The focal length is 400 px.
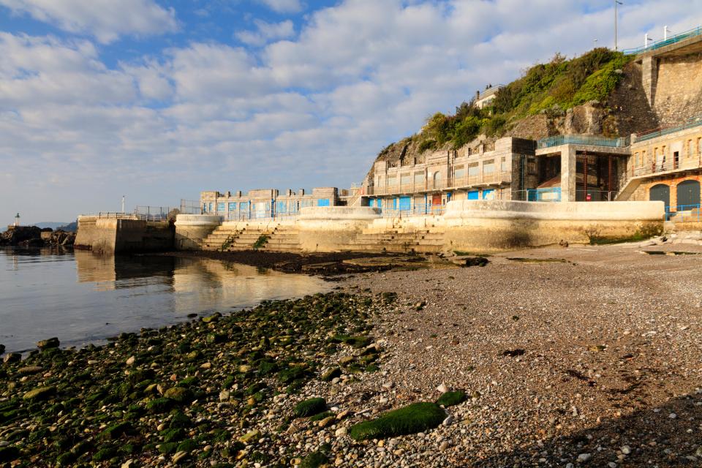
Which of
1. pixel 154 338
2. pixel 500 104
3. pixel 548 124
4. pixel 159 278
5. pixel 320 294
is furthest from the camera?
pixel 500 104

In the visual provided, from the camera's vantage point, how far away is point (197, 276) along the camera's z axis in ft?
70.4

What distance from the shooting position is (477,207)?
25766 millimetres

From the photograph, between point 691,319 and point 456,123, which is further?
point 456,123

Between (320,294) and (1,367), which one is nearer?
(1,367)

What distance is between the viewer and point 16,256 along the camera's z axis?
36469mm

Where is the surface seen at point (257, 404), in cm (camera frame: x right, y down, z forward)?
(-119, 217, 510)

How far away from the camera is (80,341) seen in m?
8.89

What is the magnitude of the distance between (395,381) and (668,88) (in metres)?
49.2

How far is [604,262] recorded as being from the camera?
1689 centimetres

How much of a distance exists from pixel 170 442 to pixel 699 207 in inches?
1432

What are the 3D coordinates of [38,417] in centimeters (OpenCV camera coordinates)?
(-400, 235, 514)

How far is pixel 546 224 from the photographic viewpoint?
2602cm

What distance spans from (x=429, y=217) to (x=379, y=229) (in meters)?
4.40

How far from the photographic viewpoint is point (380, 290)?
13.6m

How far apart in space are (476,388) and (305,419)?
206 centimetres

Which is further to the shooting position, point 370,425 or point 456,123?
point 456,123

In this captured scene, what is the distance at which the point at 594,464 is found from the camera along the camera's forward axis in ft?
10.2

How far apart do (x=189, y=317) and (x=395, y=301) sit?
5.73m

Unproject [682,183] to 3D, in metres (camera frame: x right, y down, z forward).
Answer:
(25.43, -3.84, 30.78)

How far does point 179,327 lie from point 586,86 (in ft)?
151

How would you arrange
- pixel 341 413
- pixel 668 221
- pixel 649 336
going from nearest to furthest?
pixel 341 413, pixel 649 336, pixel 668 221

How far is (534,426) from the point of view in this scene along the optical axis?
12.5 ft
